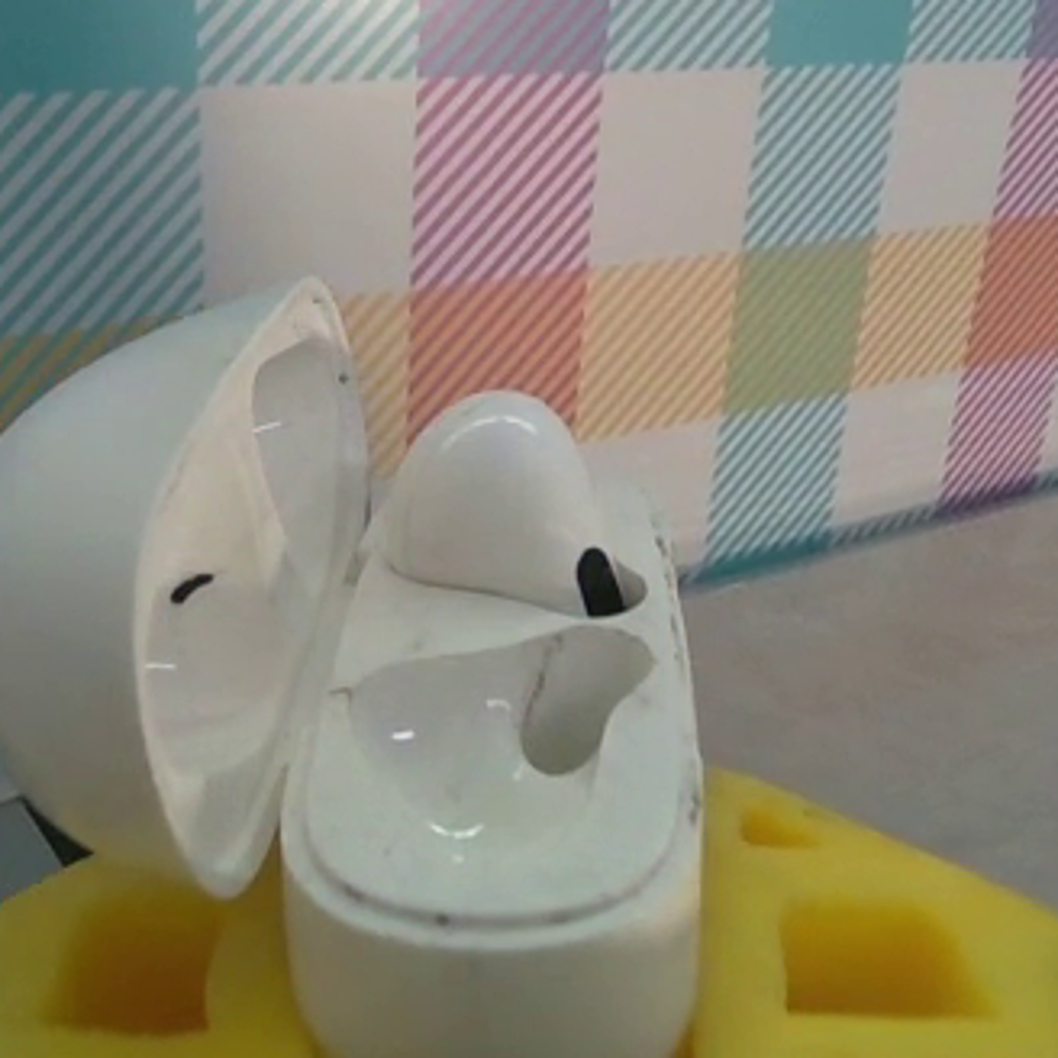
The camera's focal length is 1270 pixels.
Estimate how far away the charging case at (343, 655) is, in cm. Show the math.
Real size ≈ 4.4 cm
Edge pixels: (84, 371), (686, 1031)
Size in pixels = √((686 - 84)² + (1031 - 371)²) = 893 px
Depth = focal length × real size / size in pixels = 1270 × 4.4 / 893 = 6.3 cm
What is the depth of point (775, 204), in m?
0.616
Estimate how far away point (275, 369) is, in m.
0.081
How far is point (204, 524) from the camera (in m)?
0.064
